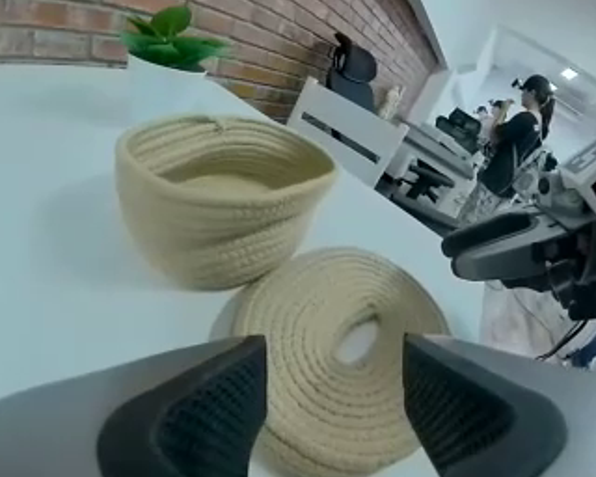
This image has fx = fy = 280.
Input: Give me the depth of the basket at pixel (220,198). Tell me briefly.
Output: 16.8 centimeters from the camera.
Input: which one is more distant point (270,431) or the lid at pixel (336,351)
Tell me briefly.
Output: That's the lid at pixel (336,351).
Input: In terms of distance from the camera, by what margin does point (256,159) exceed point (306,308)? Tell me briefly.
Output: Point (256,159) is 10.1 centimeters farther back.
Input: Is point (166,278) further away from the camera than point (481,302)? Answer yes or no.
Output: no
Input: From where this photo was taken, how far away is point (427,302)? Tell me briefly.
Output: 28.0 centimeters from the camera.
